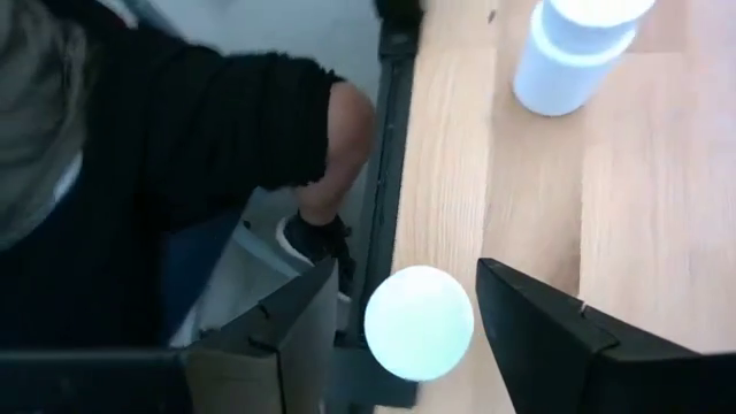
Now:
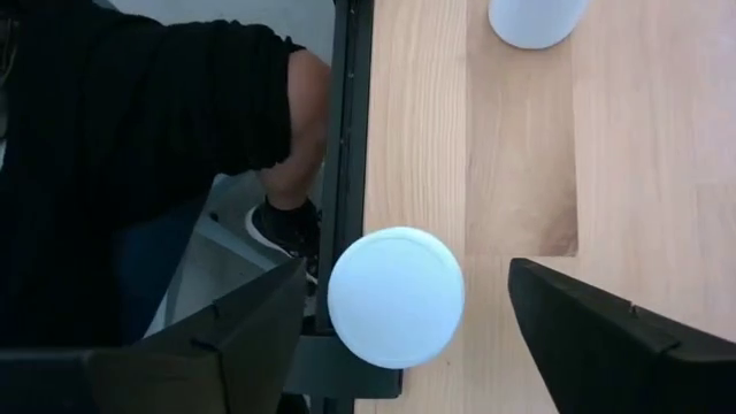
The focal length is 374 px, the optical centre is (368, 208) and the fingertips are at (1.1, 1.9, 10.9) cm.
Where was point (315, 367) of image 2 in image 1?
[347, 375]
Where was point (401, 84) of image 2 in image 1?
[434, 138]
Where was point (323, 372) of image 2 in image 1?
[353, 380]
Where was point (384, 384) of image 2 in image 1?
[402, 394]
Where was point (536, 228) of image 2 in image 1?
[543, 272]
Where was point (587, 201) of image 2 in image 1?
[589, 254]
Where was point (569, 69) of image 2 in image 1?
[582, 136]
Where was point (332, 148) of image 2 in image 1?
[370, 187]
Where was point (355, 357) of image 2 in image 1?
[383, 368]
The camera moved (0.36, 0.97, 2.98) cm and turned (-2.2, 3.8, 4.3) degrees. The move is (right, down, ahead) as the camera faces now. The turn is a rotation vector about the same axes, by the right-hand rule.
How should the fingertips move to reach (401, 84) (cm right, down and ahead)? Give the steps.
In image 1: (434, 138)
Lens distortion: small
Corrected for the turn = (434, 138) rotated by (2.2, -3.8, -4.3) degrees = (403, 120)
Shift in y = 120 - 84 = 36 px
Pixels from centre = 120 - 208 = -88 px
Depth = (focal length * move down - pixels from centre * move ahead) / shift = (374 * 0.97 - (-88) * 2.98) / 36 = (362.78 - (-262.24)) / 36 = 625.02 / 36 = 17.4 cm
Right of the camera = (x - centre x) * depth / focal length = (401 - 368) * 17.4 / 374 = 1.5 cm
Down from the camera = (y - centre y) * depth / focal length = (84 - 208) * 17.4 / 374 = -5.8 cm
From the fingertips = (right, down, depth) - fingertips = (1.5, -5.8, 17.4) - (1.1, 1.9, 10.9) = (0.4, -7.7, 6.5) cm
If I closed now, would that point be between the fingertips? no
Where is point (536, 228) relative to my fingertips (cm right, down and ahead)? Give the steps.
In image 1: (543, 272)
Lens distortion: small
Corrected for the turn = (543, 272) rotated by (2.2, -3.8, -4.3) degrees = (516, 244)
Shift in x = 516 - 536 = -20 px
Pixels from centre = 516 - 368 = 148 px
Depth = (focal length * move right - pixels from centre * move ahead) / shift = (374 * 0.36 - 148 * 2.98) / (-20) = (134.64 - 441.04) / (-20) = -306.4 / (-20) = 15.3 cm
Right of the camera = (x - centre x) * depth / focal length = (536 - 368) * 15.3 / 374 = 6.9 cm
Down from the camera = (y - centre y) * depth / focal length = (228 - 208) * 15.3 / 374 = 0.8 cm
From the fingertips = (right, down, depth) - fingertips = (6.9, 0.8, 15.3) - (1.1, 1.9, 10.9) = (5.8, -1.1, 4.4) cm
If I closed now, would that point be between the fingertips? no
